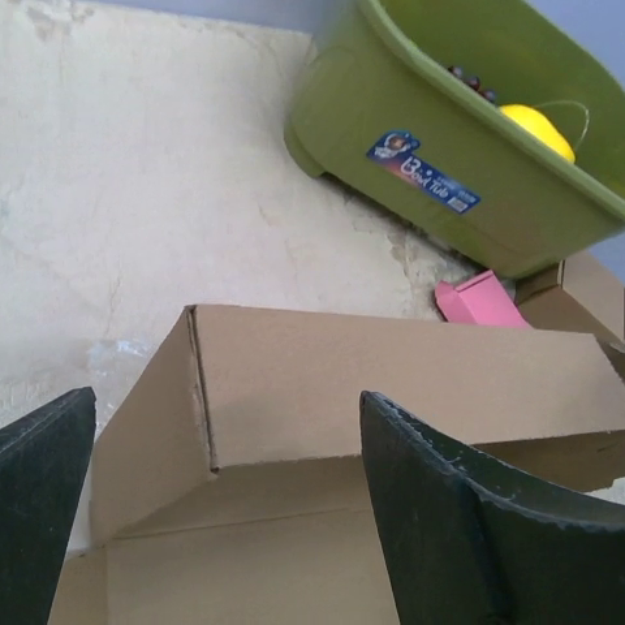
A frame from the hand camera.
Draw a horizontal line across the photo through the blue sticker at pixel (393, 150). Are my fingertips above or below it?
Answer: The fingertips appear below the blue sticker at pixel (393, 150) in the photo.
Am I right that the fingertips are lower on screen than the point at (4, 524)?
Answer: No.
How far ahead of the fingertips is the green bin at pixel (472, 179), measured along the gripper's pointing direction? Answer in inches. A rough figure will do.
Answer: 13 in ahead.
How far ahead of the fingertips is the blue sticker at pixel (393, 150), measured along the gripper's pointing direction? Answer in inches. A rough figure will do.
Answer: 13 in ahead.
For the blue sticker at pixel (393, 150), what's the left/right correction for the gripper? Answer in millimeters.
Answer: Approximately 139 mm right.
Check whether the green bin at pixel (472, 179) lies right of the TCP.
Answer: yes
